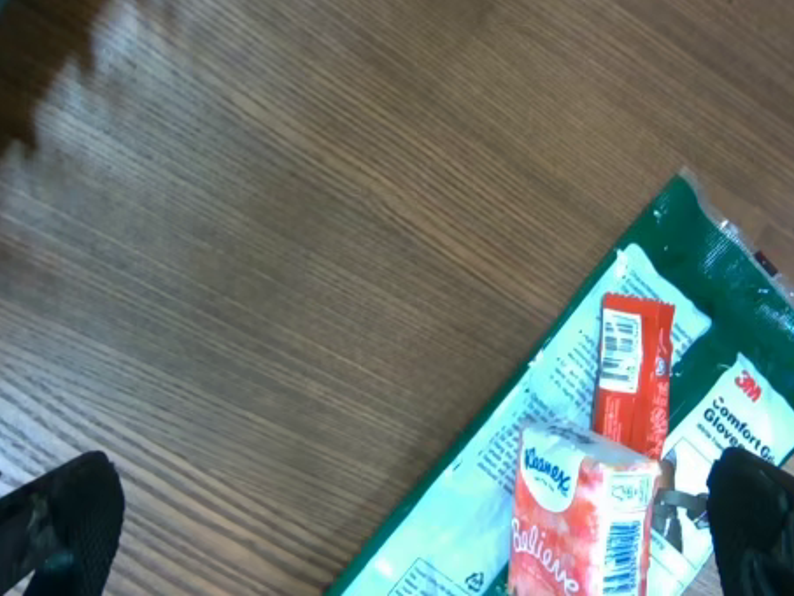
If the picture loses rows of pixels from its top, does the red packet at pixel (637, 318) outlast the package at pixel (586, 481)?
Answer:
no
To keep a napkin apart from the red packet at pixel (637, 318), which side of the photo, left or right, should it be placed on?
Answer:
left
Once the picture is rotated 180 degrees, which would have the larger top-origin y pixel value, the red packet at pixel (637, 318) or the package at pixel (586, 481)?
Answer:
the red packet
